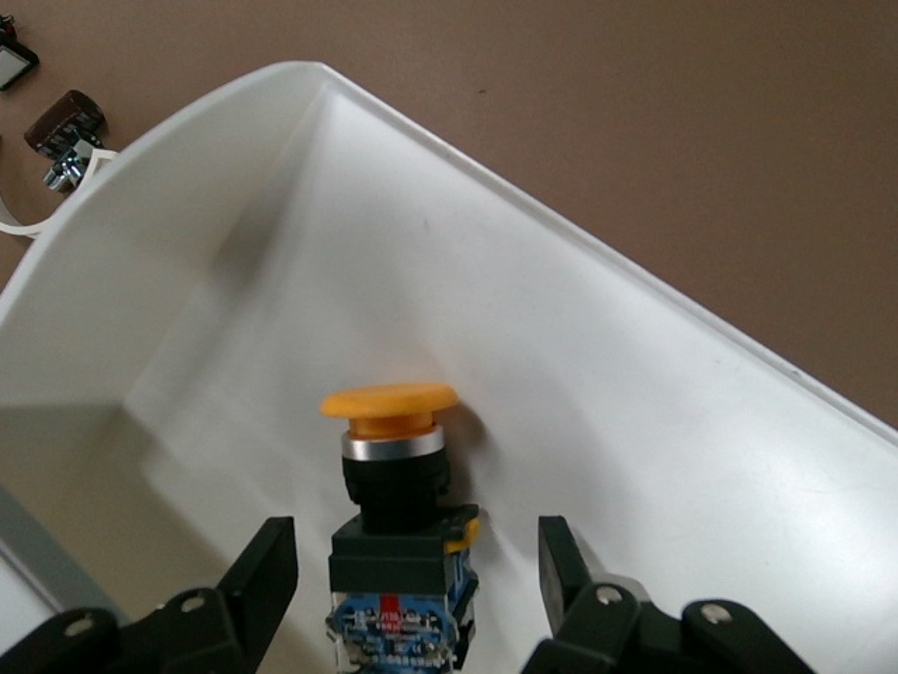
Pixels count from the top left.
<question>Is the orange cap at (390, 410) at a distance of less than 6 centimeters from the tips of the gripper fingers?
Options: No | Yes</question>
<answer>Yes</answer>
